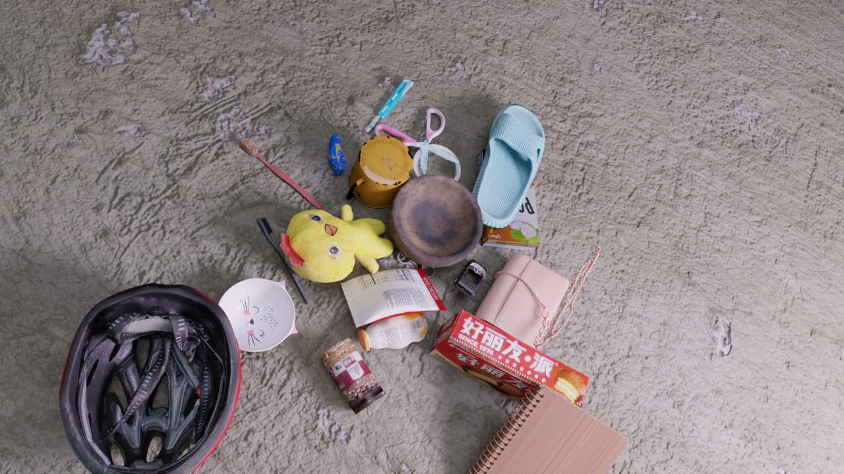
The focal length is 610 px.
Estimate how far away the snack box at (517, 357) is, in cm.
98.0
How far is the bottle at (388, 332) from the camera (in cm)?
97.8
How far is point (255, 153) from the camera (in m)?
1.043
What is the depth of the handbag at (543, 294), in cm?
100.3
